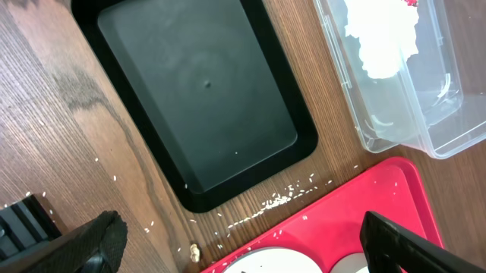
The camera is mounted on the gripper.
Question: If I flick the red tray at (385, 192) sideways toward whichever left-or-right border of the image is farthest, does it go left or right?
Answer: Left

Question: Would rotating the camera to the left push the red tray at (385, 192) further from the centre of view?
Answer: Yes

